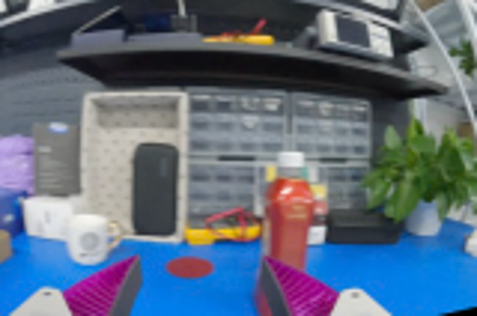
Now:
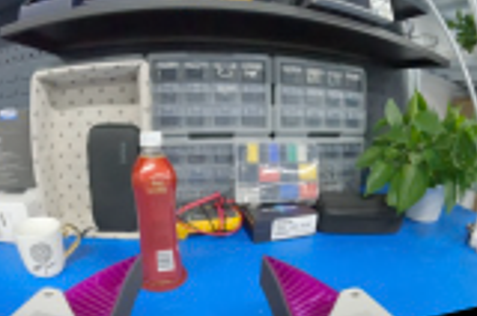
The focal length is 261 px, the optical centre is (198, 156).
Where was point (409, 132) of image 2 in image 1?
[406, 153]
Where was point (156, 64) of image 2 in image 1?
[192, 96]
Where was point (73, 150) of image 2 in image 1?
[116, 164]
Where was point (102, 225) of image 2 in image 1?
[140, 229]
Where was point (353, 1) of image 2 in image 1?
[355, 43]
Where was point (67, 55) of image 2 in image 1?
[111, 81]
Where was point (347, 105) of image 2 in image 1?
[354, 134]
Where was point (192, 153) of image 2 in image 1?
[219, 173]
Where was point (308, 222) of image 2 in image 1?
[317, 232]
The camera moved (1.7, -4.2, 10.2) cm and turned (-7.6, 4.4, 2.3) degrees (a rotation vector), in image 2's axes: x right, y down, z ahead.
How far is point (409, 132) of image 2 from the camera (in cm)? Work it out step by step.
In image 1: (406, 153)
Lens distortion: too large to triangulate
Depth ≈ 42.6 cm
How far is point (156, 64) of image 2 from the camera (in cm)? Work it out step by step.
In image 1: (192, 96)
Lens distortion: too large to triangulate
Depth ≈ 55.9 cm
